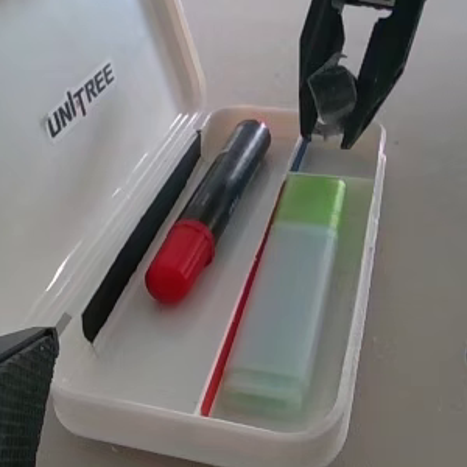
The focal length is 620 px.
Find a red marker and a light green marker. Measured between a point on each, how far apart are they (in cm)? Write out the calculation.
Red marker: at (184, 256), depth ≈ 21.2 cm
Light green marker: at (271, 365), depth ≈ 18.1 cm
Offset across the image ≈ 4.5 cm
Depth offset = 21.2 − 18.1 = 3.1 cm
Straight-line distance = √(offset across the image² + depth offset²) = √(4.5² + 3.1²) = 5.5 cm
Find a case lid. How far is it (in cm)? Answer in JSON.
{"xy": [8, 128], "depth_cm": 17.7}
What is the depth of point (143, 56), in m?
0.256
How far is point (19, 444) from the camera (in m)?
0.085
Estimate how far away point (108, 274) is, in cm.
20.9
